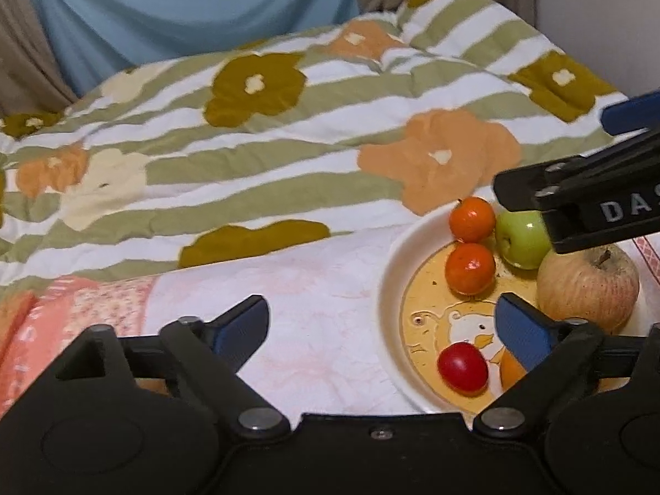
<question>Is a finger opening of 0.07 meters wide enough for the large orange near (470, 268)?</question>
<answer>Yes</answer>
<question>Down or up in the picture: which way must the red tomato near (460, 363) go to end up at the green apple?</question>
<answer>up</answer>
<question>To get the red tomato near (460, 363) to the horizontal middle of the wrist-camera image, which way does it need to be moved sideways?</question>
<answer>left</answer>
<question>With the red tomato near (460, 363) as the fixed target, is the large orange near (470, 268) moved down or up in the image?</question>
<answer>down</answer>
<question>Toward which side of the image, left or right, must the green apple move to be horizontally centred?</question>
<answer>left</answer>
